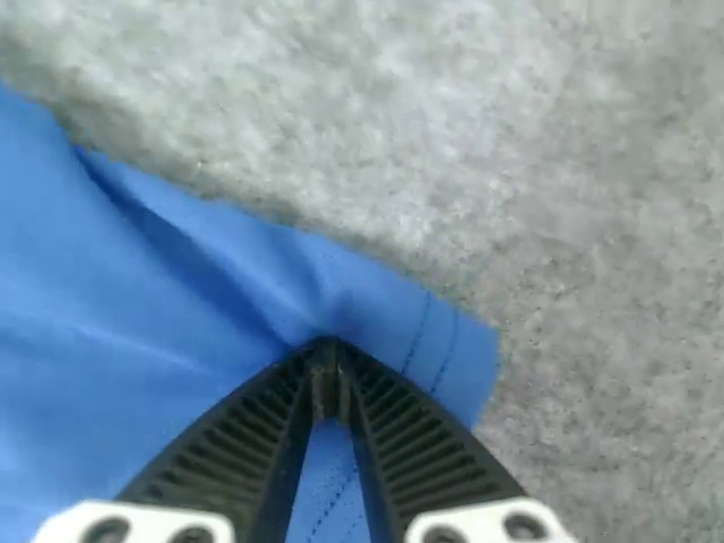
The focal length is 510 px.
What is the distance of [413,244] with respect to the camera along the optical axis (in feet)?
0.375

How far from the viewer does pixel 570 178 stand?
114 millimetres

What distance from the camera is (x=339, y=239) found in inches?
4.38

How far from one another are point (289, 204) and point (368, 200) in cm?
1.7

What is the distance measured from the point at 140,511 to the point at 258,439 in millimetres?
24

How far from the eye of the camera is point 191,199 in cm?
10.5

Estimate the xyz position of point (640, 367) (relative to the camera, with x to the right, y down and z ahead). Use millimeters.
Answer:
(67, 24, 128)

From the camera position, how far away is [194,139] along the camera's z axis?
0.104 meters

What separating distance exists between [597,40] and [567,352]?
70 mm

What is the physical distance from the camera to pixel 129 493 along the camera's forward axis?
8.0cm

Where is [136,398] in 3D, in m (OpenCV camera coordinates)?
(-0.053, 0.028, 0.114)

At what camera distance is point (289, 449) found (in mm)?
98

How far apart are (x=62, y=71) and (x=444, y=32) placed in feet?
0.246

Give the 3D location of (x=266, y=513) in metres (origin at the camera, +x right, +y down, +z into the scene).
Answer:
(-0.017, 0.039, 0.083)

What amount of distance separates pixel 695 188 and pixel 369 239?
76mm

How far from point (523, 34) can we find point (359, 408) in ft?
0.275

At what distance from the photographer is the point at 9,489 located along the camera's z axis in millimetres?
114

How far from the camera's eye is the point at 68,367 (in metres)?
0.110
